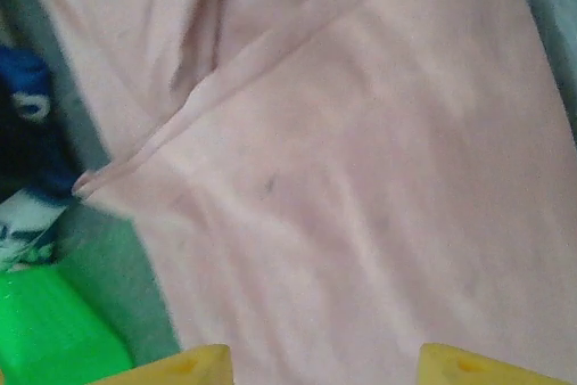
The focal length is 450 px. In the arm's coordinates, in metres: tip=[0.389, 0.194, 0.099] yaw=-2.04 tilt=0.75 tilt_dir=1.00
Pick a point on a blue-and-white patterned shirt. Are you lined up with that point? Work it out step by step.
Blue-and-white patterned shirt: at (9, 229)
Going straight down, the gripper lands at: (475, 245)
Error right in the picture ≈ -0.371 m
Error up in the picture ≈ -0.098 m (measured parallel to the ground, though from here the point appears above the landing spot)
Picture right, in the arm's axes = (cos(yaw), sin(yaw)) = (cos(-2.04), sin(-2.04)) = (-0.452, -0.892)
Picture up, in the arm's axes = (-sin(yaw), cos(yaw)) = (0.892, -0.452)
Move = error right × picture right + error up × picture up = -0.371 × (-0.452, -0.892) + (-0.098) × (0.892, -0.452) = (0.080, 0.375) m
Goal = tip + move = (0.389, 0.194) + (0.080, 0.375) = (0.469, 0.569) m
Distance to move = √(0.080² + 0.375²) = 0.383 m
Lined up (within 0.02 m)? 0.383 ≥ 0.02, so no
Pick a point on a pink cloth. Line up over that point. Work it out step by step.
Pink cloth: at (376, 189)
Going straight down, the gripper lands at: (475, 245)
Error right in the picture ≈ -0.037 m
Error up in the picture ≈ 0.009 m
Picture right, in the arm's axes = (cos(yaw), sin(yaw)) = (cos(-2.04), sin(-2.04)) = (-0.452, -0.892)
Picture up, in the arm's axes = (-sin(yaw), cos(yaw)) = (0.892, -0.452)
Move = error right × picture right + error up × picture up = -0.037 × (-0.452, -0.892) + 0.009 × (0.892, -0.452) = (0.025, 0.029) m
Goal = tip + move = (0.389, 0.194) + (0.025, 0.029) = (0.414, 0.223) m
Distance to move = √(0.025² + 0.029²) = 0.038 m
Already lined up (within 0.02 m)? 0.038 ≥ 0.02, so no
